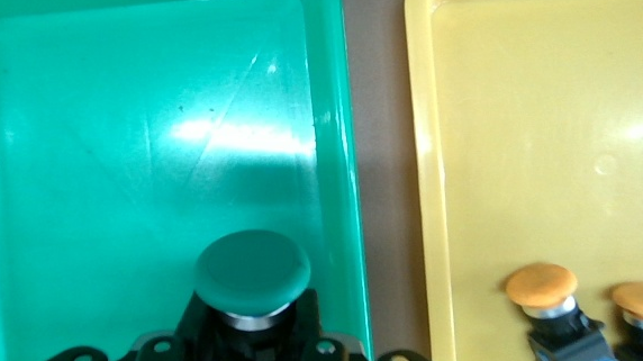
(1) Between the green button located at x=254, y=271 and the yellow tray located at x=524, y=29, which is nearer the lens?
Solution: green button
